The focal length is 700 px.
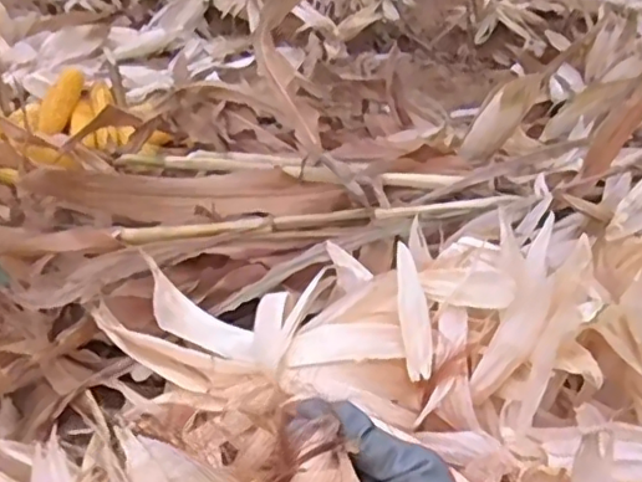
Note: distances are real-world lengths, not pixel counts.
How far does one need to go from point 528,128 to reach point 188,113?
810mm

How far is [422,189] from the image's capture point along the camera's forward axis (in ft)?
3.811

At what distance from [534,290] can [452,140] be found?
0.711 meters

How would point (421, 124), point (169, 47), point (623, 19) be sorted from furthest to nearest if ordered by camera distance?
point (169, 47) > point (623, 19) > point (421, 124)

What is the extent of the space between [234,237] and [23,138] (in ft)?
2.496

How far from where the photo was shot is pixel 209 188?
1218 mm

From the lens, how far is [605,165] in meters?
1.025

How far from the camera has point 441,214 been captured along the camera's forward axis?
1.011 m

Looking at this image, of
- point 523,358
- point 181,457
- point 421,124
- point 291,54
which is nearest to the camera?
point 181,457

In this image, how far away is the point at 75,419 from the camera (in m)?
1.046

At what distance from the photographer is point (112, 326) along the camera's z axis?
0.925 metres

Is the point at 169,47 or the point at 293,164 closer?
the point at 293,164

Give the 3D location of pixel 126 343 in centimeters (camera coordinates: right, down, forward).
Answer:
(-25.0, 13.2, 90.0)

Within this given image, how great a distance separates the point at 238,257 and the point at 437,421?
17.13 inches

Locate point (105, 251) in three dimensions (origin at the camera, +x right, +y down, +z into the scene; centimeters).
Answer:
(-35.1, 1.7, 114.5)

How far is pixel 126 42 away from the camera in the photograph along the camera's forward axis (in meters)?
2.458

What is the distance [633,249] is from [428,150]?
62.2 cm

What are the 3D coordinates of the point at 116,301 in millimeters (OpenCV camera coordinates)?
(-286, 85, 984)

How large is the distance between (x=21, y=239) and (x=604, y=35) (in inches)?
58.64

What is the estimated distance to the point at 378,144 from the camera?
141.5 cm

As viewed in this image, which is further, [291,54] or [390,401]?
[291,54]

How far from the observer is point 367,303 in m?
0.870

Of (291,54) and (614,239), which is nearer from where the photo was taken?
(614,239)
